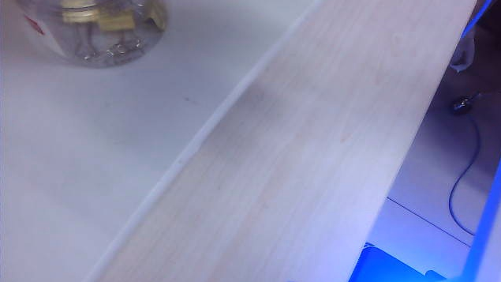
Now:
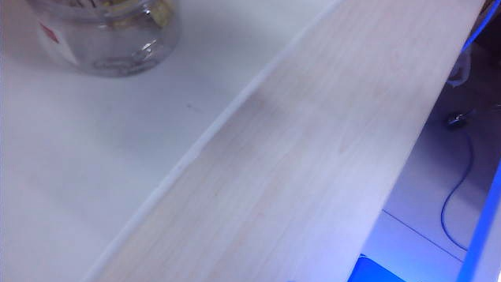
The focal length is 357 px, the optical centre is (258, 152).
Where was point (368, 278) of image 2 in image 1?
[376, 267]
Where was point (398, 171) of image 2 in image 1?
[402, 158]
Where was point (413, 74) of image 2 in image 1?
[414, 59]
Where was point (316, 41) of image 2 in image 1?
[315, 29]
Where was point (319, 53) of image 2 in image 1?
[318, 41]
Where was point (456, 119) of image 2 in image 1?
[462, 104]
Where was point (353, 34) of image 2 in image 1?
[352, 20]
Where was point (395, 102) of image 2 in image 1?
[397, 88]
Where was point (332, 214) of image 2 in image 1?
[336, 204]
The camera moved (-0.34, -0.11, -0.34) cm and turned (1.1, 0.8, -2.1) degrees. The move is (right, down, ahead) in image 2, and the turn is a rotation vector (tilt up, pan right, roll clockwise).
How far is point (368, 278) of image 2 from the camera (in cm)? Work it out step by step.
Same point in image 1: (376, 267)
Lens distortion: small
Without the rotation = (376, 267) rotated by (-1.1, -0.8, 2.1) degrees = (367, 278)
Parallax in x = 367 - 368 = -1 px, too small to triangulate
Depth ≈ 90.1 cm
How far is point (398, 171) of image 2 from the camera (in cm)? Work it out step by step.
Same point in image 1: (402, 158)
Lens distortion: small
Without the rotation = (402, 158) rotated by (-1.1, -0.8, 2.1) degrees = (396, 170)
Parallax in x = 396 - 398 = -2 px, too small to triangulate
Depth ≈ 34.2 cm
